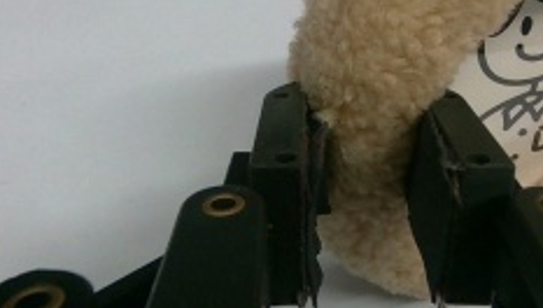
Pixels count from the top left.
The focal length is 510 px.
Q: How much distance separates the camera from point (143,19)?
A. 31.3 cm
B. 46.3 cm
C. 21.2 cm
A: C
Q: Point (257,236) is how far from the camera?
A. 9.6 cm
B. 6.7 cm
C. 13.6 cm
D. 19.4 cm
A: B
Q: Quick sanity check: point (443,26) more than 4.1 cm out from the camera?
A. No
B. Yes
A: B
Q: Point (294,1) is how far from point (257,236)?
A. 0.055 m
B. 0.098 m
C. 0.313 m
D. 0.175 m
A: D
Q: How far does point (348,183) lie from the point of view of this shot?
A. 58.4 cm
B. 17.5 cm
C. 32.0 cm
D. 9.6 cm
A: D
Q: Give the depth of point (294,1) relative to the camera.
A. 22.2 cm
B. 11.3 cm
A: A
